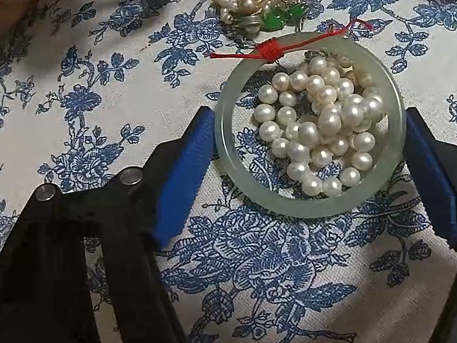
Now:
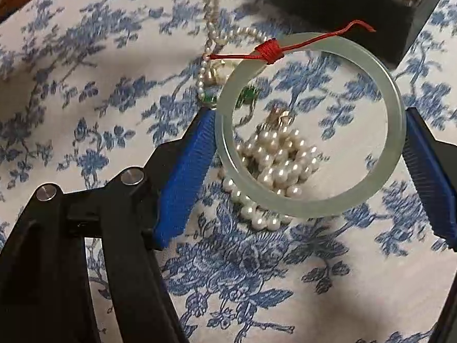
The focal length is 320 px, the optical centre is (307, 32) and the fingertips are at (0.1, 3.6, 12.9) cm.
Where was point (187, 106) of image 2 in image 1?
[211, 28]
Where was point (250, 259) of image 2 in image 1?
[296, 240]
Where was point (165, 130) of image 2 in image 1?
[179, 58]
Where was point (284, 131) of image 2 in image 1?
[344, 60]
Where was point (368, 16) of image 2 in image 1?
out of view
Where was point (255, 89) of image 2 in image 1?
[303, 6]
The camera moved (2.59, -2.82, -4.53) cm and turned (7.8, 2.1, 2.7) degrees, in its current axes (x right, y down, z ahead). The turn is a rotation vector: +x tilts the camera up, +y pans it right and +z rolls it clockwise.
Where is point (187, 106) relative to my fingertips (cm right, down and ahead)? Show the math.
Match in image 1: (211, 28)
Lens distortion: too large to triangulate
Depth by eye ≈ 19.7 cm
Right of the camera ≈ -7.9 cm
Down from the camera ≈ 4.9 cm
Offset = (right, down, depth) - fingertips = (-7.9, 4.9, 19.7) - (0.1, 3.6, 12.9) = (-8.0, 1.3, 6.8) cm
Is that point where the fingertips would close? no
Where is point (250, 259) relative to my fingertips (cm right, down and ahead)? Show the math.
Match in image 1: (296, 240)
Lens distortion: too large to triangulate
Depth by eye ≈ 13.0 cm
Right of the camera ≈ -2.9 cm
Down from the camera ≈ 11.4 cm
Offset = (right, down, depth) - fingertips = (-2.9, 11.4, 13.0) - (0.1, 3.6, 12.9) = (-3.0, 7.8, 0.1) cm
Is that point where the fingertips would close? no
